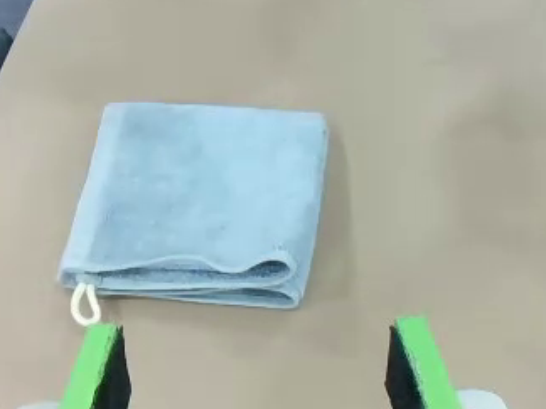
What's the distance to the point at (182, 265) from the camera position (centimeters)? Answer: 42.0
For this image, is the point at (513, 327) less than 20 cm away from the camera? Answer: no
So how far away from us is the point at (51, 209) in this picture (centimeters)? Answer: 46.7
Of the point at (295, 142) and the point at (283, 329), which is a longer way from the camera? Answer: point at (295, 142)
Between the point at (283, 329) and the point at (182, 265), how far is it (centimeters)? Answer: 8.4
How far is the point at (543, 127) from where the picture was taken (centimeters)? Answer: 48.6
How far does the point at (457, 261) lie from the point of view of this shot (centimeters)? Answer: 41.8
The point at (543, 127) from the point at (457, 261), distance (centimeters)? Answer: 16.2
